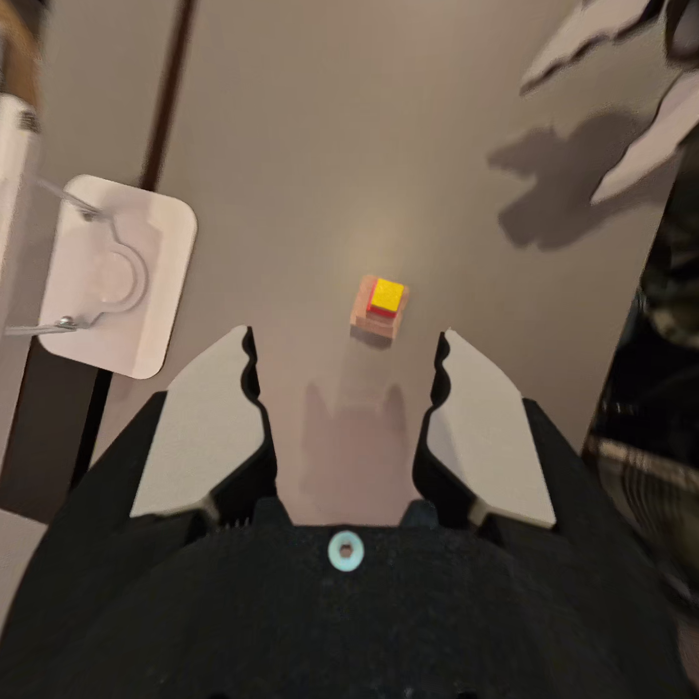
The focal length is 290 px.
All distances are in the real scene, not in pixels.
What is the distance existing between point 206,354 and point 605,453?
47.8cm

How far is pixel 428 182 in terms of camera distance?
0.34 meters

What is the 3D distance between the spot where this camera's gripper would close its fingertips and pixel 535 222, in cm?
32.0

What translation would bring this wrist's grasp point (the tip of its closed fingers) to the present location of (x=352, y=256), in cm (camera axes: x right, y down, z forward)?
(0.4, -10.2, 20.8)

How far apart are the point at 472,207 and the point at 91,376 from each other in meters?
0.51

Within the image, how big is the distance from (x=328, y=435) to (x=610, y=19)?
422 mm

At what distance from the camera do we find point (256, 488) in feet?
0.23

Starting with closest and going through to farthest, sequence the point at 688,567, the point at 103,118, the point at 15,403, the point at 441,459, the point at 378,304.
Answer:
the point at 441,459, the point at 378,304, the point at 688,567, the point at 103,118, the point at 15,403

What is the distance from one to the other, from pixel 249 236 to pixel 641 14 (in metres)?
0.36

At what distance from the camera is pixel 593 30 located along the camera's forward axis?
207mm

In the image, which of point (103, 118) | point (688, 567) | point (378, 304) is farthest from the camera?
point (103, 118)

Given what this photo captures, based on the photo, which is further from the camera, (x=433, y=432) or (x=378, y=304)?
(x=378, y=304)

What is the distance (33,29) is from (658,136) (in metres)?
2.02

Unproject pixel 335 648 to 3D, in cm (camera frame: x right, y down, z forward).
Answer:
(-0.2, 4.0, 4.0)

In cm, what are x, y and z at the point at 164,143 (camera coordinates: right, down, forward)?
(-22.4, -24.9, 35.5)

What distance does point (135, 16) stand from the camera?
34.6cm

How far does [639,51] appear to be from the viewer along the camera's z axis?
0.32 m

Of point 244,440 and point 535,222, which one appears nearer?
point 244,440

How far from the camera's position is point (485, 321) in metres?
0.35

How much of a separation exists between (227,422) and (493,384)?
0.261 ft

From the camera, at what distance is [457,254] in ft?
1.13

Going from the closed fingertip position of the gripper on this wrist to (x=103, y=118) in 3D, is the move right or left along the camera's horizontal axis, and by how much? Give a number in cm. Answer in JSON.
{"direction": "left", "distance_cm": 29.8}

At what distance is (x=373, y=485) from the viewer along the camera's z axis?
1.187 ft

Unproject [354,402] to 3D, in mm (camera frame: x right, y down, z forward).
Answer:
(6, 65, 360)

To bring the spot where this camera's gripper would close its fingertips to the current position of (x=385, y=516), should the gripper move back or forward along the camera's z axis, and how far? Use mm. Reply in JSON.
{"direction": "forward", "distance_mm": 219}

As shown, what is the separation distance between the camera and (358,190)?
1.136ft

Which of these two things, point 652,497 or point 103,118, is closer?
point 652,497
